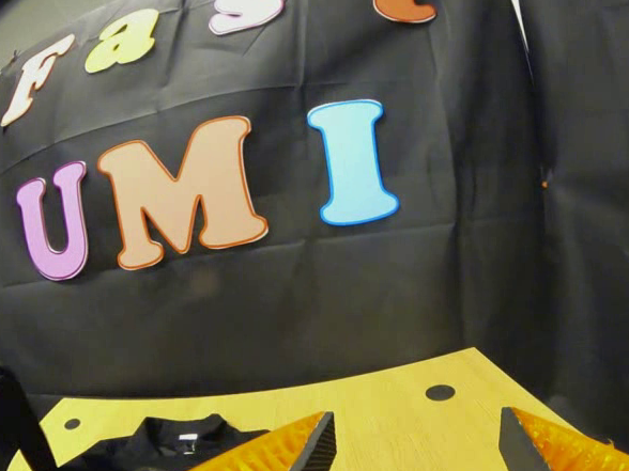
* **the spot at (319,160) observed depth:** 724 mm
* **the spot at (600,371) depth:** 600 mm
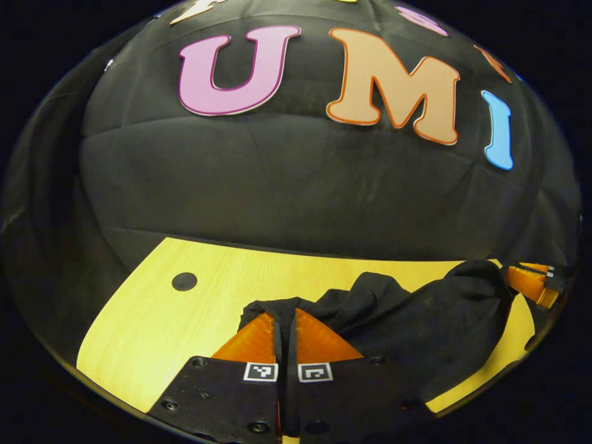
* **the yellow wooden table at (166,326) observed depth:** 212 mm
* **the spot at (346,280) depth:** 364 mm
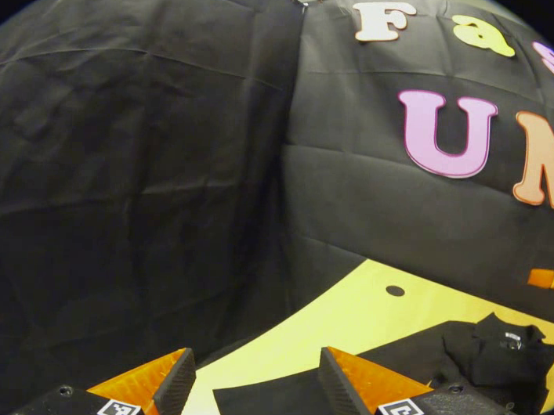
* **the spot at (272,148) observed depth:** 903 mm
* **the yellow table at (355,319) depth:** 433 mm
